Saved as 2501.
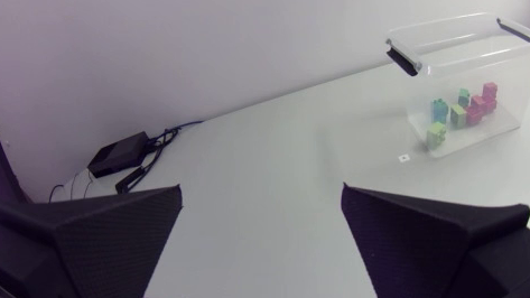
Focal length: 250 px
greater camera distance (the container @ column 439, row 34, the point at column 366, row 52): The point at column 366, row 52.
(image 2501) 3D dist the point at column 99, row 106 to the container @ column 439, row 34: 100.3 centimeters.
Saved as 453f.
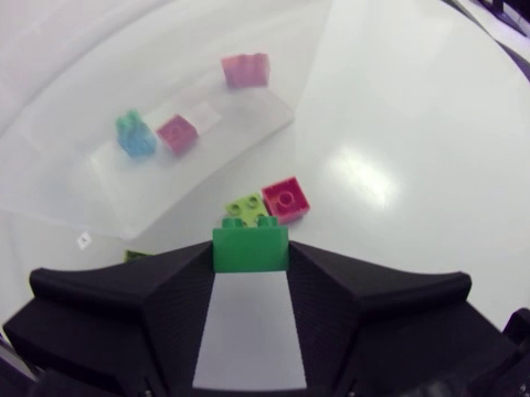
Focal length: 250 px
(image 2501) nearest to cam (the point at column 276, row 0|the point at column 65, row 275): The point at column 65, row 275.
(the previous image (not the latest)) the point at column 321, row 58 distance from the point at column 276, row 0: 20.4 centimeters.
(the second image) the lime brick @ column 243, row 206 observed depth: 21.0 centimeters.
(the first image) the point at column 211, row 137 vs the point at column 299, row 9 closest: The point at column 299, row 9.
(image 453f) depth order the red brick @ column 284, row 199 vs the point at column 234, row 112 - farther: The point at column 234, row 112.
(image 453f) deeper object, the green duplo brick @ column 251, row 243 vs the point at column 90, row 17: The point at column 90, row 17.
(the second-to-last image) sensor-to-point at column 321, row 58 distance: 66.9 centimeters.
